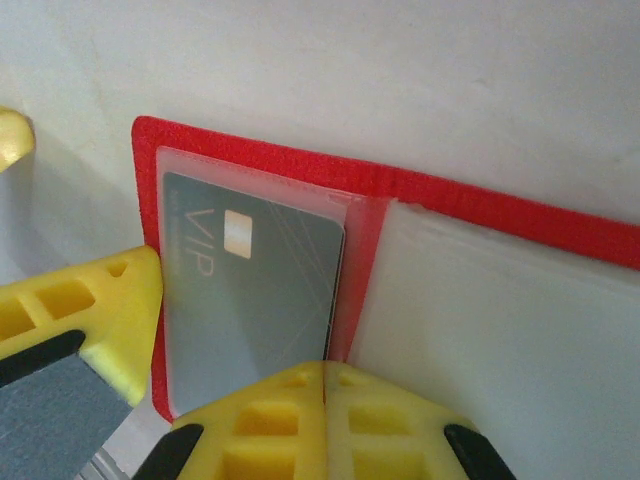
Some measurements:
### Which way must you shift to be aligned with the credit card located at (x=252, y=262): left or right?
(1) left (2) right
1

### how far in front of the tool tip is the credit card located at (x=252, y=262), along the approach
1.8 cm

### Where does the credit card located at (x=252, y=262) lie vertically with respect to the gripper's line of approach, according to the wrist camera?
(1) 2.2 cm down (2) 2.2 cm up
2

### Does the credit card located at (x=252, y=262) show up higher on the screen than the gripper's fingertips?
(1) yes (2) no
1

